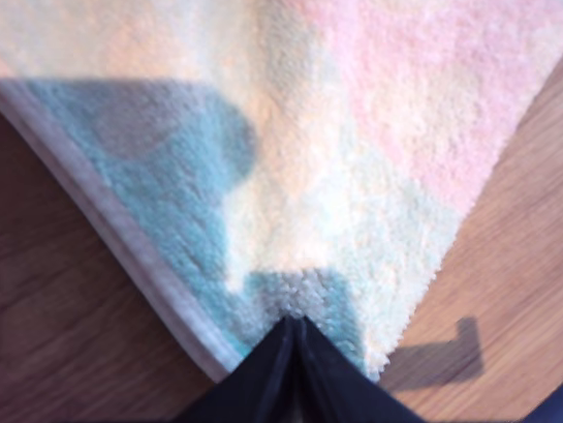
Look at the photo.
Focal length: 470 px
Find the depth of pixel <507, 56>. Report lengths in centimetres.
Approximately 15.5 cm.
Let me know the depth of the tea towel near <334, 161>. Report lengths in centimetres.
Approximately 13.4 cm.
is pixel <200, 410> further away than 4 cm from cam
Yes.
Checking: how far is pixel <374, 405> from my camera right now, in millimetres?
Approximately 83 mm.
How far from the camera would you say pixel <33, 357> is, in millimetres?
Approximately 121 mm.
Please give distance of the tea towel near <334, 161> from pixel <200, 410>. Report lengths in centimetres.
Approximately 7.7 cm.
